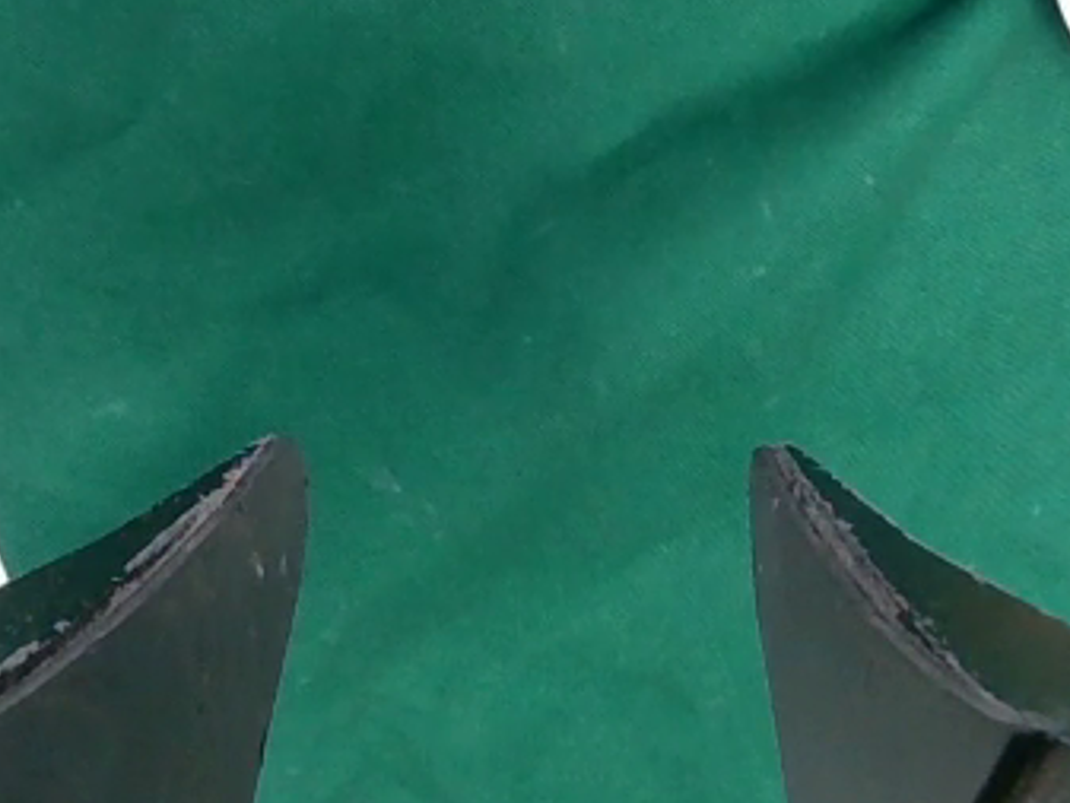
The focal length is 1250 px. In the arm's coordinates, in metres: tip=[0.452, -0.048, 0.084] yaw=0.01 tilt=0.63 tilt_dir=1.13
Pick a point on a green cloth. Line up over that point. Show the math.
Green cloth: pixel (433, 11)
Where the gripper would land: (440, 325)
Error right in the image ≈ 0.001 m
Error up in the image ≈ 0.048 m
Image right, in the arm's axes = (cos(yaw), sin(yaw)) = (cos(0.01), sin(0.01)) = (1.000, 0.010)
Image up, in the arm's axes = (-sin(yaw), cos(yaw)) = (-0.010, 1.000)
Move = error right * image right + error up * image up = 0.001 * (1.000, 0.010) + 0.048 * (-0.010, 1.000) = (0.001, 0.048) m
New position = tip + move = (0.452, -0.048) + (0.001, 0.048) = (0.453, 0.000) m
Length of the move = sqrt(0.001^2 + 0.048^2) = 0.048 m
Lined up before the move (within 0.02 m)? 0.048 >= 0.02, so no
